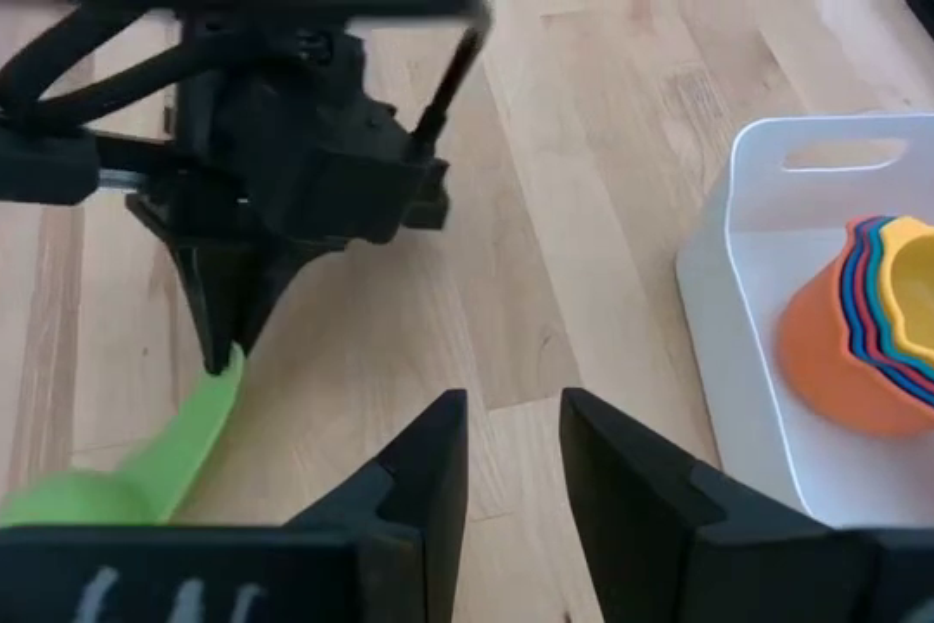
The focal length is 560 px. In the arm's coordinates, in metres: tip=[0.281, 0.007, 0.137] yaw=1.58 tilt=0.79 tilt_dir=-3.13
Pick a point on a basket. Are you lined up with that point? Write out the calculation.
Basket: pixel (767, 173)
Spot straight below the gripper: (479, 499)
Offset right in the image ~ 0.132 m
Offset up in the image ~ 0.139 m
Image right, in the arm's axes = (cos(yaw), sin(yaw)) = (cos(1.58), sin(1.58)) = (-0.009, 1.000)
Image up, in the arm's axes = (-sin(yaw), cos(yaw)) = (-1.000, -0.009)
Move = offset right * image right + offset up * image up = 0.132 * (-0.009, 1.000) + 0.139 * (-1.000, -0.009) = (-0.140, 0.131) m
Goal = tip + move = (0.281, 0.007) + (-0.140, 0.131) = (0.141, 0.138) m
Length of the move = sqrt((-0.140)**2 + 0.131**2) = 0.192 m
Lined up (within 0.02 m)? 0.192 >= 0.02, so no
